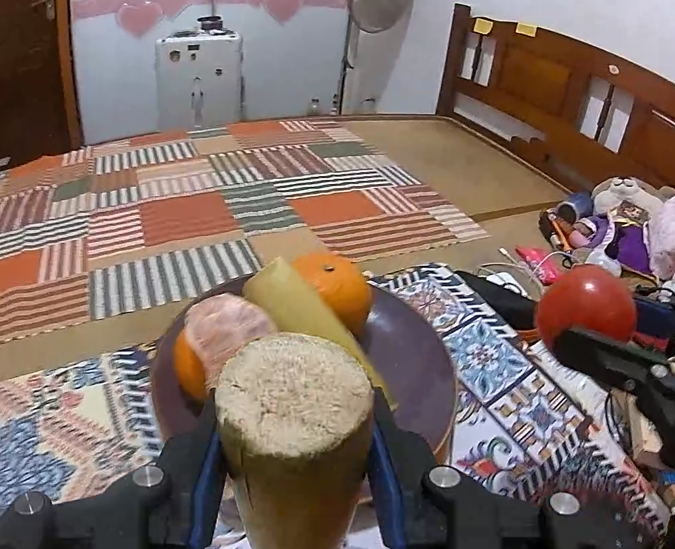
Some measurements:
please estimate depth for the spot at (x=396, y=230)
81.5cm.
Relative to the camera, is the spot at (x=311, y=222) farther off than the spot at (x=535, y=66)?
No.
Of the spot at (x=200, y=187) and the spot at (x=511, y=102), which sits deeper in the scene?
The spot at (x=511, y=102).
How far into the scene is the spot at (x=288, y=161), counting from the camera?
103.1cm.
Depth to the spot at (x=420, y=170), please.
110.2cm.
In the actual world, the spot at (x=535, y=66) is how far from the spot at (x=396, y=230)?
96.2cm.
